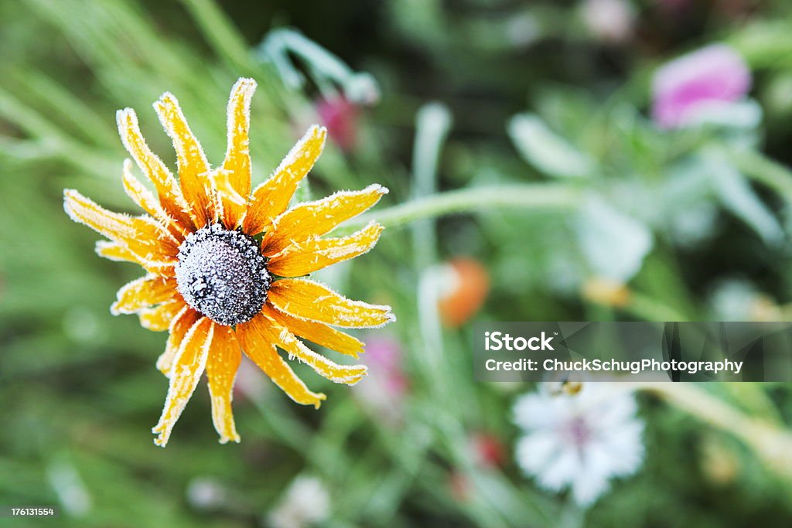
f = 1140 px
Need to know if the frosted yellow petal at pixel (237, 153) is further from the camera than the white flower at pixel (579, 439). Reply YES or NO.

NO

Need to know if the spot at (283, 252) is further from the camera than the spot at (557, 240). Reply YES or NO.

NO

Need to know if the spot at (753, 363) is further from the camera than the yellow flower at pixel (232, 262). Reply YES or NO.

YES

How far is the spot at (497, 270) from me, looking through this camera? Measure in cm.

41.4 cm

